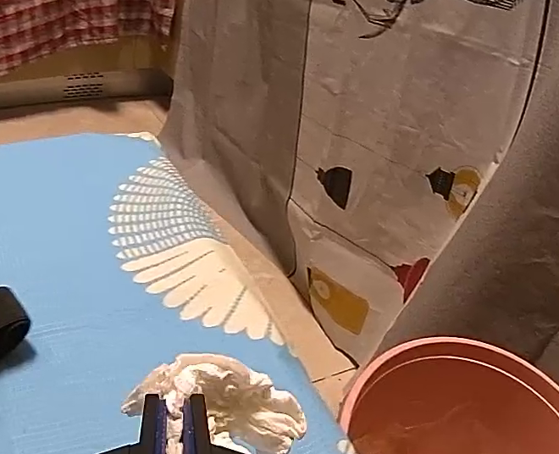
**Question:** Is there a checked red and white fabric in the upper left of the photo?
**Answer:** Yes, there is.

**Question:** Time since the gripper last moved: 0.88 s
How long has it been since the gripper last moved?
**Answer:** 0.88 s

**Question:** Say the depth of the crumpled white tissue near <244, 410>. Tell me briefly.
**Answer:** I'd estimate 5.2 inches.

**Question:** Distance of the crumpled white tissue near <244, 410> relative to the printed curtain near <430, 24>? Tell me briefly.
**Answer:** That's roughly 19.3 inches.

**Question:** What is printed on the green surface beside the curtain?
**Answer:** The surface is blue, with a cream petal-like pattern.

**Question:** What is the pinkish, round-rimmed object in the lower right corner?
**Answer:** It appears to be a plastic bucket or tub.

